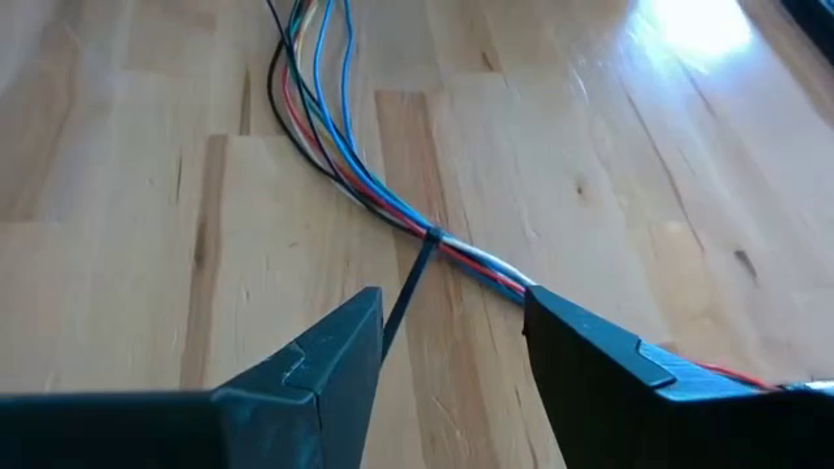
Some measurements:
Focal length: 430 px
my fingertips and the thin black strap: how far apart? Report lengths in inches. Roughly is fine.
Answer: Approximately 4 inches.
